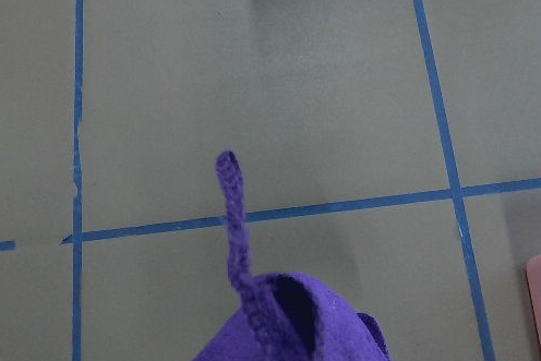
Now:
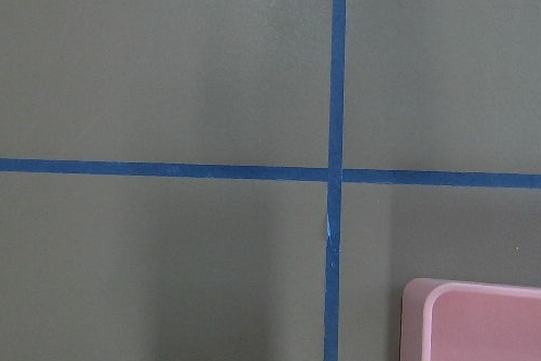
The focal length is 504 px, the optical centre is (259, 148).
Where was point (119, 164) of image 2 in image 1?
[296, 208]
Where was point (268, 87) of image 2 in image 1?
[395, 138]
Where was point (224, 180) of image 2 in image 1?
[376, 208]
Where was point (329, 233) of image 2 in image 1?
[462, 235]
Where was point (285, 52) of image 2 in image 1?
[401, 113]
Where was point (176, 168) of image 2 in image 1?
[339, 205]
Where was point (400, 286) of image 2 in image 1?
[523, 264]
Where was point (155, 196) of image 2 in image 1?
[328, 228]
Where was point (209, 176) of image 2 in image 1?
[365, 207]
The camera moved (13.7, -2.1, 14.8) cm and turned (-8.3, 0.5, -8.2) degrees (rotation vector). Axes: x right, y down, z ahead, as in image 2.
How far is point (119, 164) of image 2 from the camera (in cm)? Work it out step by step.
Same point in image 1: (296, 208)
Lens distortion: small
With the camera's turn undone = (296, 208) rotated by (8.3, -0.5, 8.2) degrees = (288, 139)
Disparity in x = 288 − 119 = 169 px
Pixels from centre = 288 − 259 = 29 px
Depth = (focal length × move right − pixels from centre × move ahead) ÷ disparity = (504 × 13.7 − 29 × 14.8) ÷ 169 = (6904.8 − 429.2) ÷ 169 = 6475.6 ÷ 169 = 38.3 cm
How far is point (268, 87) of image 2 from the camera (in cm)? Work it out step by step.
Same point in image 1: (395, 138)
Lens distortion: small
With the camera's turn undone = (395, 138) rotated by (8.3, -0.5, 8.2) degrees = (397, 84)
Disparity in x = 397 − 268 = 129 px
Pixels from centre = 397 − 259 = 138 px
Depth = (focal length × move right − pixels from centre × move ahead) ÷ disparity = (504 × 13.7 − 138 × 14.8) ÷ 129 = (6904.8 − 2042.4) ÷ 129 = 4862.4 ÷ 129 = 37.7 cm
